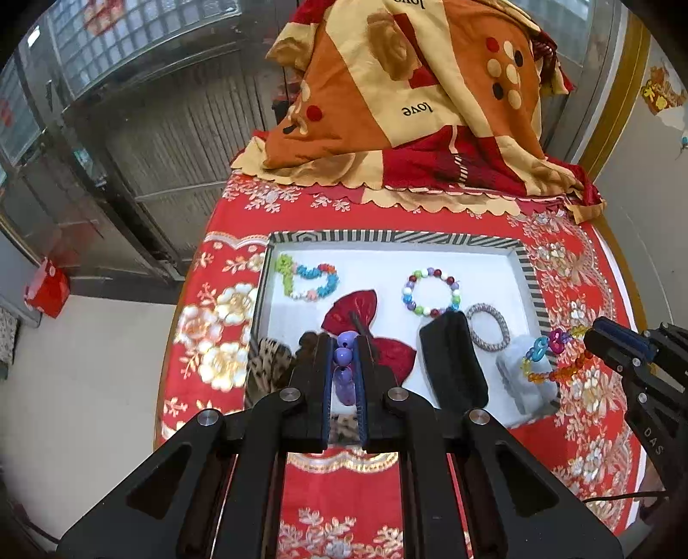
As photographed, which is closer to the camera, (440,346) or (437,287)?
(440,346)

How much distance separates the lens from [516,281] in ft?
0.997

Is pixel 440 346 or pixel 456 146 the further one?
pixel 456 146

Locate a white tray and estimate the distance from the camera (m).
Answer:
(523,262), 0.290 m

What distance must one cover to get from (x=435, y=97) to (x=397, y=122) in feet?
0.306

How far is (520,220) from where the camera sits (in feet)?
1.199

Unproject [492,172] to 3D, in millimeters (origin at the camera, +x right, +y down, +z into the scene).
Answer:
(275, -197, 392)

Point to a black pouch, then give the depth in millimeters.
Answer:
[452, 366], 224 millimeters

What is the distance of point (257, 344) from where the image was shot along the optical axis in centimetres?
25.5

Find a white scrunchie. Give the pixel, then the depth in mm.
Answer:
(523, 383), 213 mm

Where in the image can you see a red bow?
[366,314]

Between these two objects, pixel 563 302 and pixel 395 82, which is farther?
pixel 395 82

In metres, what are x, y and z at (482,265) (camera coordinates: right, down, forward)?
(0.188, -0.020, 0.317)

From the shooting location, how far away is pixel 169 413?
22.3 cm

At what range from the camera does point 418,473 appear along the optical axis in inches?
1.85

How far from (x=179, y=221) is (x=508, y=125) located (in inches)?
44.07

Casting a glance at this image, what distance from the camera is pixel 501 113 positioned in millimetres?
364

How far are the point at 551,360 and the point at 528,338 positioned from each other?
47 millimetres

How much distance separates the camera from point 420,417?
0.067 metres

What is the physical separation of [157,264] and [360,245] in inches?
48.15

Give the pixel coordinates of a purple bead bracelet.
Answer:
[344, 357]

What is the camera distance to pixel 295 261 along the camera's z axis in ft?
1.064

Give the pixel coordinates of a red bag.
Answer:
[45,288]
